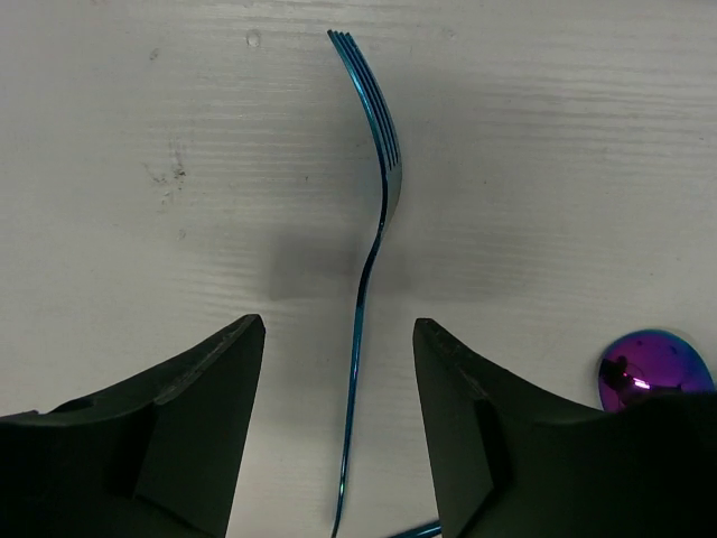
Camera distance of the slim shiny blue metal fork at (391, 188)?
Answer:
I'd estimate 14.1 centimeters.
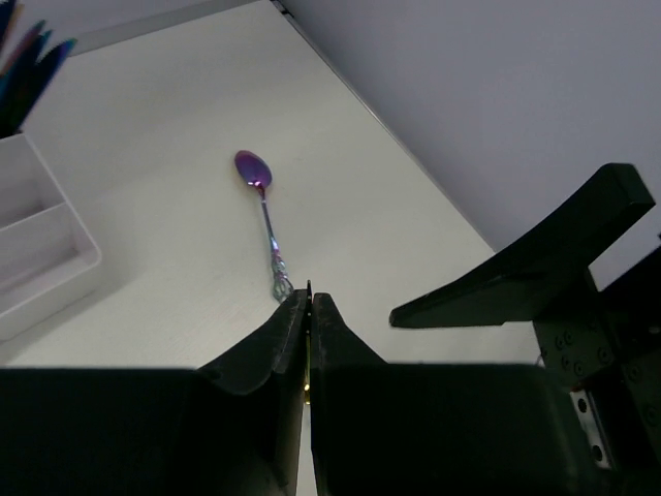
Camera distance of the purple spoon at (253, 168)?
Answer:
I'd estimate 47.9 centimeters.
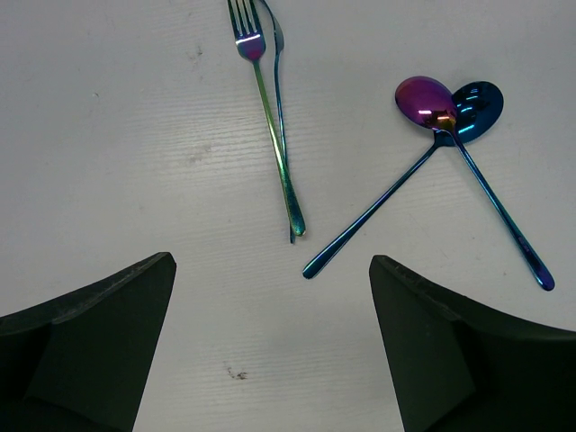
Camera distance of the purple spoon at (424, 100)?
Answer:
I'd estimate 27.3 centimeters.
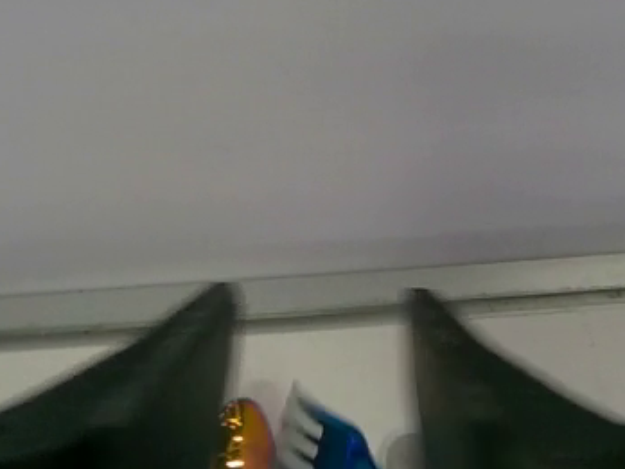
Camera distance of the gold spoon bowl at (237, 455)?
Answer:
I'd estimate 32.0 centimeters.
